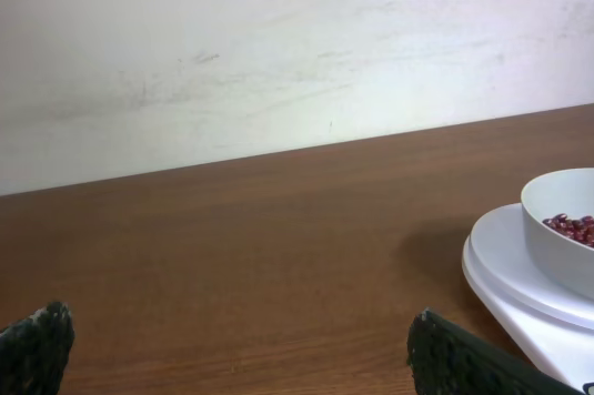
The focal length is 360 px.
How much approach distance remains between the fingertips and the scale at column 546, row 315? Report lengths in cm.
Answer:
11.3 centimetres
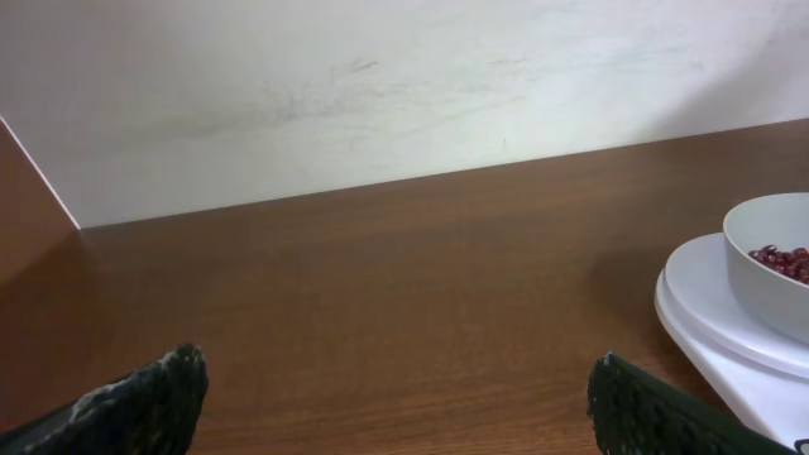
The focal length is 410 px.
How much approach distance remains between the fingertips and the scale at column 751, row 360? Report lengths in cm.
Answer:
11.1 centimetres
